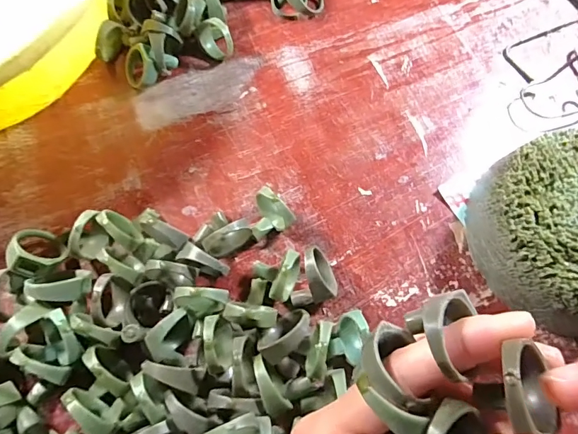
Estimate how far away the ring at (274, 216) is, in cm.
23.4
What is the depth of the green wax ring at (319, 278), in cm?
22.1
